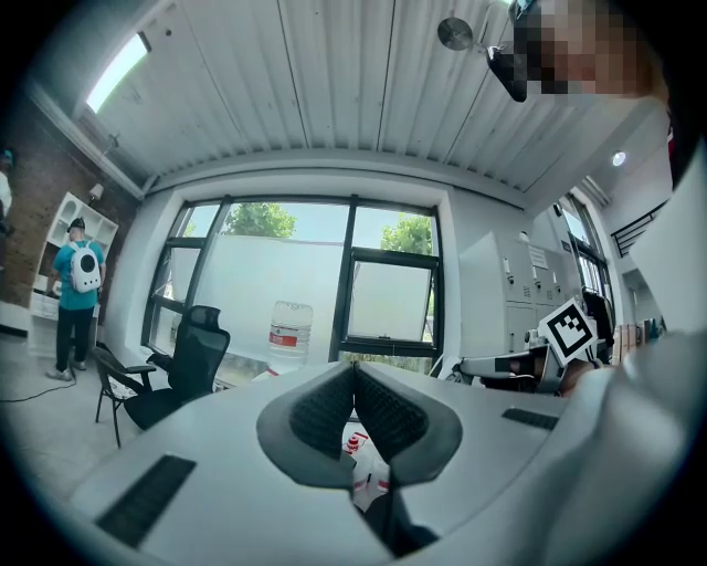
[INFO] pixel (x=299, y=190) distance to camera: 1918 mm
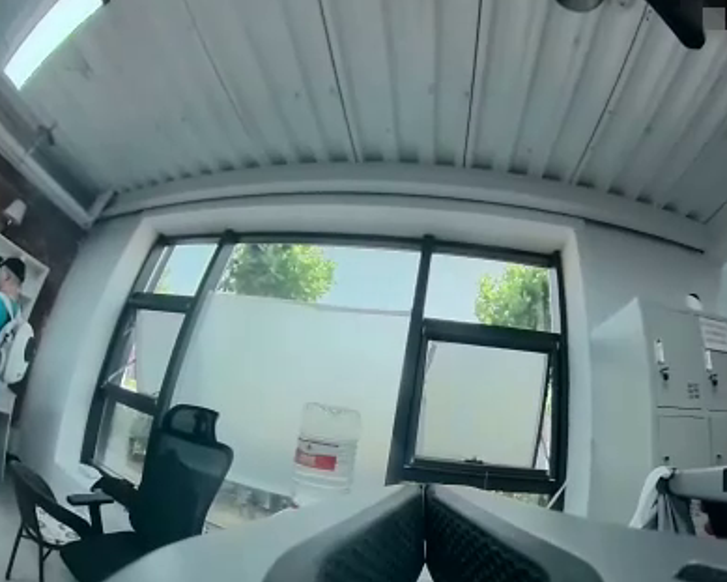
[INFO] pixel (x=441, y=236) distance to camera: 2202 mm
